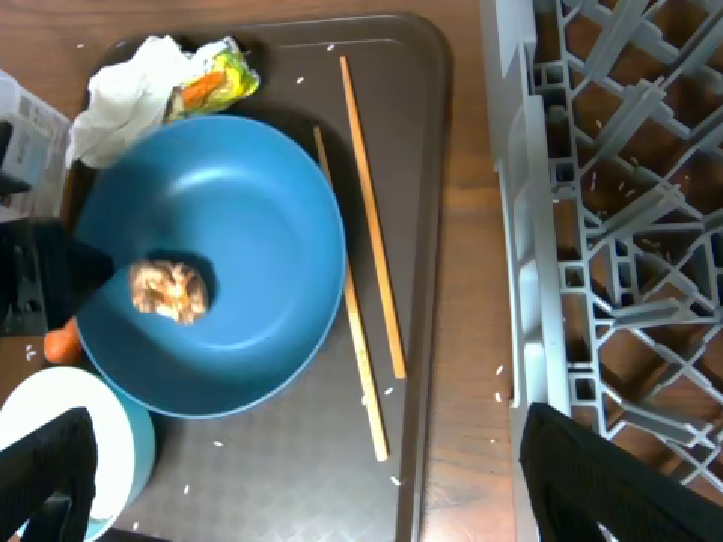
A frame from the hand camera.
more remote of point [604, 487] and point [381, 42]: point [381, 42]
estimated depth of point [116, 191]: 0.353 meters
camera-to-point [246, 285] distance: 0.354 meters
